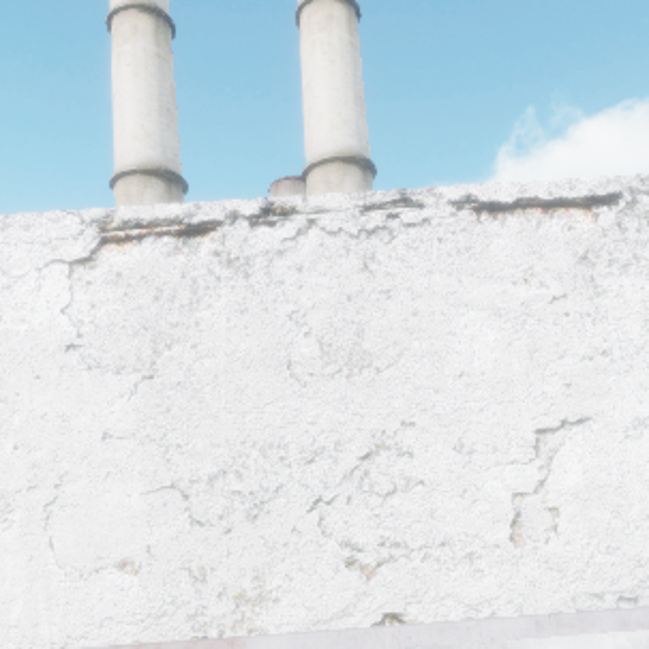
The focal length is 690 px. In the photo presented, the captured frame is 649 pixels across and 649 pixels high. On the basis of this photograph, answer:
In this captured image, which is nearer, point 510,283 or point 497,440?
point 497,440

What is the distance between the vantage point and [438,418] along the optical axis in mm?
4319

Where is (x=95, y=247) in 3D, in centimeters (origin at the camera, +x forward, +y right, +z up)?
(470, -147, 45)

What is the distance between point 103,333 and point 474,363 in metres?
2.39

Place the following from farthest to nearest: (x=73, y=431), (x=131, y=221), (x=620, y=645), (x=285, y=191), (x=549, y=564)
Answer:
(x=285, y=191)
(x=620, y=645)
(x=131, y=221)
(x=73, y=431)
(x=549, y=564)

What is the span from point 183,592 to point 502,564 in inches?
79.1

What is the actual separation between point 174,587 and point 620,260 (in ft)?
11.7

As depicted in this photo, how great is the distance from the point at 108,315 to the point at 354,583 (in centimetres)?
233

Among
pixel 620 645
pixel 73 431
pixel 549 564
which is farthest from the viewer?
pixel 620 645

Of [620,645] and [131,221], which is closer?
[131,221]

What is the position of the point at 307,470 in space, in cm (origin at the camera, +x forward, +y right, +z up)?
(426, -11, -93)

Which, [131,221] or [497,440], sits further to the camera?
[131,221]

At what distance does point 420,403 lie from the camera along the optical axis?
171 inches

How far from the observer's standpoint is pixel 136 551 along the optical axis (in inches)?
164

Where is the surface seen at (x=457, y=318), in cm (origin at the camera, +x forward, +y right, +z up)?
(450, 87, 2)

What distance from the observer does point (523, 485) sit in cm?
419

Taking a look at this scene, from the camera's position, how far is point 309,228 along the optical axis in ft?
15.4

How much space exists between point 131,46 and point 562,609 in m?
27.3

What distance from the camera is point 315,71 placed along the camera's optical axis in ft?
88.7

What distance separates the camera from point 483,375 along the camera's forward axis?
14.4 feet

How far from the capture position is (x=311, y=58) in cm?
2730

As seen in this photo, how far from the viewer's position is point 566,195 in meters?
4.69

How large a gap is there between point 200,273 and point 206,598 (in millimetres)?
2083
